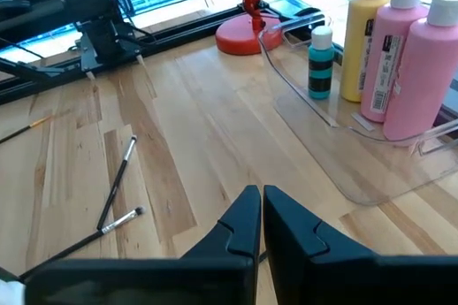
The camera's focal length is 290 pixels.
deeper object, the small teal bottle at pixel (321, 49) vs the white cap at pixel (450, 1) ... the small teal bottle
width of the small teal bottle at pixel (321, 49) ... 32mm
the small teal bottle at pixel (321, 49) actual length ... 103mm
